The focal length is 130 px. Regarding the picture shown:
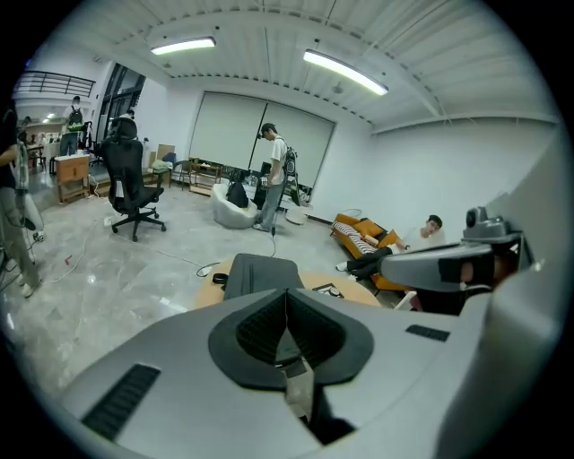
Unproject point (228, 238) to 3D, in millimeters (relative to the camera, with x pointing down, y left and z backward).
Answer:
(141, 757, -1661)

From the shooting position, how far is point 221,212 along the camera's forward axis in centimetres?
176.6

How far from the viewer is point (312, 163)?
10.705ft

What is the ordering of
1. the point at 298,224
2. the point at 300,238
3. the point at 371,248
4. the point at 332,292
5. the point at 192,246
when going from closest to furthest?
the point at 332,292 → the point at 192,246 → the point at 371,248 → the point at 300,238 → the point at 298,224

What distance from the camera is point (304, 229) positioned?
2.783m

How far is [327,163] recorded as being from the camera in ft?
10.178

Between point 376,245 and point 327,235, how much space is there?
1.093 metres

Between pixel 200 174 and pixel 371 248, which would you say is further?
pixel 200 174

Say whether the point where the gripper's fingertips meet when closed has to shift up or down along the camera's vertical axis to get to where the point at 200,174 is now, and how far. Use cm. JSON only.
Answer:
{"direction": "up", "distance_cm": 124.3}

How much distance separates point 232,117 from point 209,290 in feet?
12.145

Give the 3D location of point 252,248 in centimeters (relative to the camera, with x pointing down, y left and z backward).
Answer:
(26.9, 42.7, -163.5)

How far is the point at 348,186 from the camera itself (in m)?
3.179

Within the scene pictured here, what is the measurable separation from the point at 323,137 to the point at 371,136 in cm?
131.9

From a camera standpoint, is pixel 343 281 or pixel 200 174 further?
pixel 200 174

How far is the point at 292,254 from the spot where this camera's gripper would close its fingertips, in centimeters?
174.5

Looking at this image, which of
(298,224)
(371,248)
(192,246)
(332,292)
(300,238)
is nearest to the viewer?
(332,292)

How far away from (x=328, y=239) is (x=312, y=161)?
6.663 feet

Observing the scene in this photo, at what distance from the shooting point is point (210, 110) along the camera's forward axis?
2.413m

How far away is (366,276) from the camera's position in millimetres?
1484

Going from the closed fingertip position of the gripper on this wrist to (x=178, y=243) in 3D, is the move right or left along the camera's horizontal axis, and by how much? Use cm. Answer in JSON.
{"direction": "left", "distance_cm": 116.6}

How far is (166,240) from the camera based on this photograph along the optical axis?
116.8cm

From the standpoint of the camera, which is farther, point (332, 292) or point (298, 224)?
point (298, 224)

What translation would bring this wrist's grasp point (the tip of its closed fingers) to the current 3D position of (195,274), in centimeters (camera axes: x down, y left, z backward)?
(35.5, 79.3, -88.3)

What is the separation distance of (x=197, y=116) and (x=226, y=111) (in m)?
0.753

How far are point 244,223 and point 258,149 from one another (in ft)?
7.087

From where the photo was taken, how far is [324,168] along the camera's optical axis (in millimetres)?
3144

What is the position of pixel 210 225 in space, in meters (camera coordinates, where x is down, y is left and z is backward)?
(-0.023, 1.085, -1.769)
